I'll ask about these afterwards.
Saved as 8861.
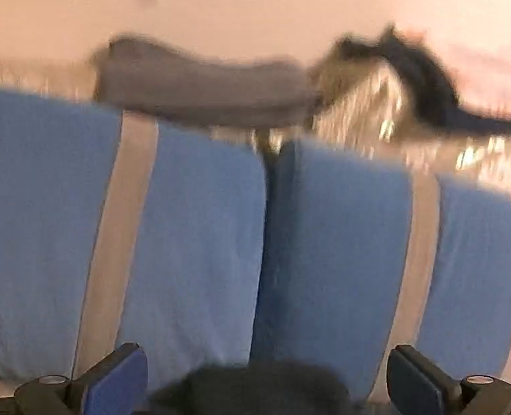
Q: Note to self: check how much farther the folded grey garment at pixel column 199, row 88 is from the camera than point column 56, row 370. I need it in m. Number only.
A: 0.154
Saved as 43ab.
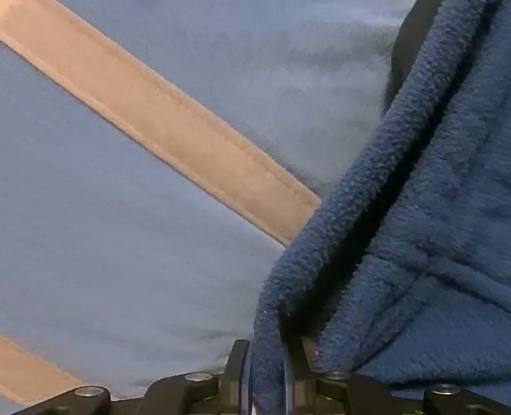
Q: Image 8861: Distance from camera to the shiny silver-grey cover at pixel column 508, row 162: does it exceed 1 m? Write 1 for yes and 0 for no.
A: 0
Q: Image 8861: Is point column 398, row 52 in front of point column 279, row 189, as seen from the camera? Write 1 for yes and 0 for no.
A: 0
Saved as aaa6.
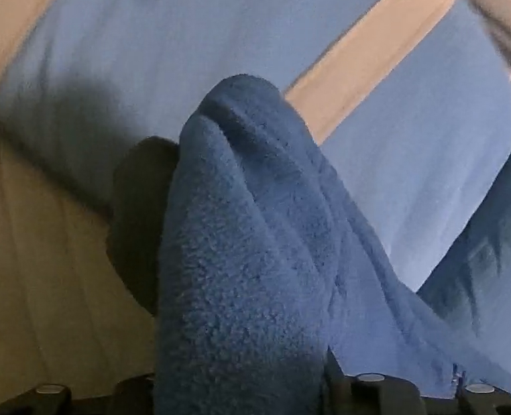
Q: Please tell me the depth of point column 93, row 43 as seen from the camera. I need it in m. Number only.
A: 0.295
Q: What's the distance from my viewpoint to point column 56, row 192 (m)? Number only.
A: 0.341
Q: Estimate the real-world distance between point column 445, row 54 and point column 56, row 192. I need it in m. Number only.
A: 0.311
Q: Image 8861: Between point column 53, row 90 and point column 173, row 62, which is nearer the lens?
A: point column 53, row 90
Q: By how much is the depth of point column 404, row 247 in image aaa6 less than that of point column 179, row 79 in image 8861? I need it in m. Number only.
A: 0.266
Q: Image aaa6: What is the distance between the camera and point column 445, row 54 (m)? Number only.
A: 0.351
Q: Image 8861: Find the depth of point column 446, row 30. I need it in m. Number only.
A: 0.848
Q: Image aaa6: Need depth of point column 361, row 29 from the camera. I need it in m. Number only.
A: 0.326
